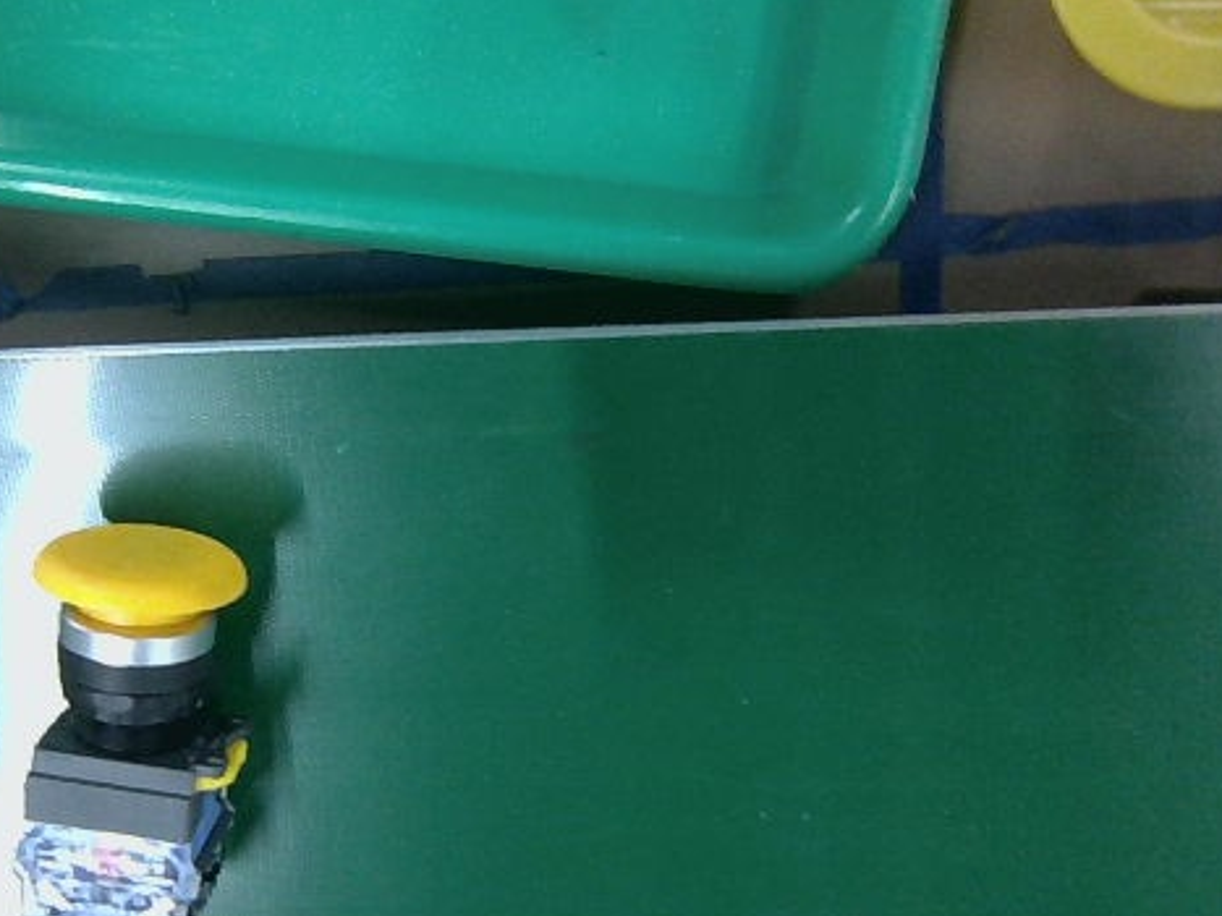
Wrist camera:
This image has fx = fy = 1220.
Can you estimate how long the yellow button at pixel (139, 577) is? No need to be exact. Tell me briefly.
Somewhere around 39 millimetres.
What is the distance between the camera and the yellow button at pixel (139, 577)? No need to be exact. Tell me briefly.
227 millimetres from the camera.
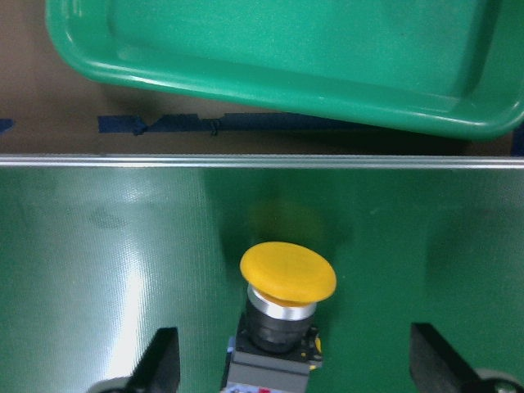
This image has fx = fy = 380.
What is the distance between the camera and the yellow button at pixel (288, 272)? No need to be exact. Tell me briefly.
155 millimetres from the camera.
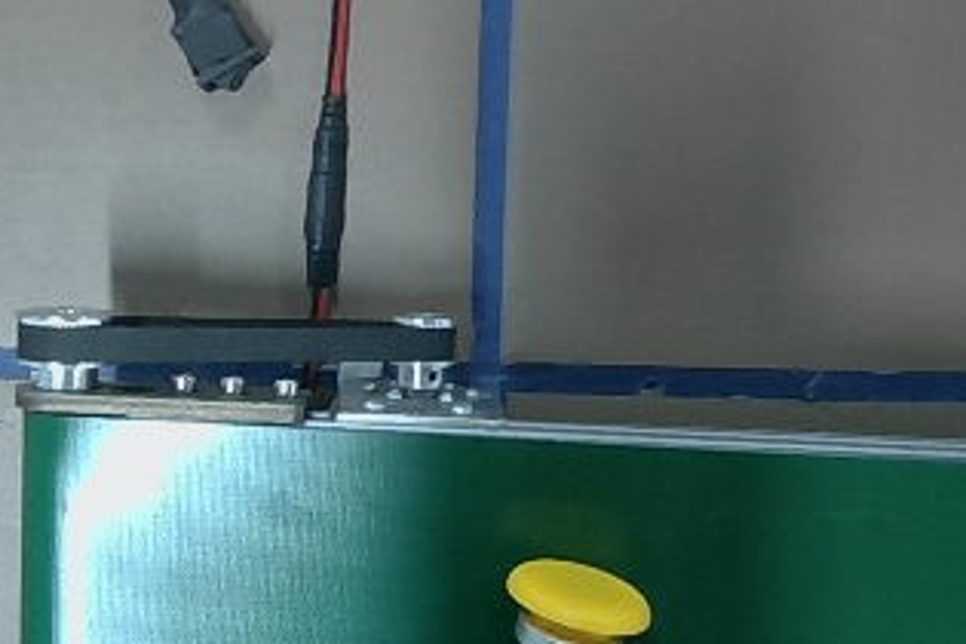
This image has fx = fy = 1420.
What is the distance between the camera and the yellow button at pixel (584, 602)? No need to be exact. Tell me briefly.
377 millimetres from the camera.
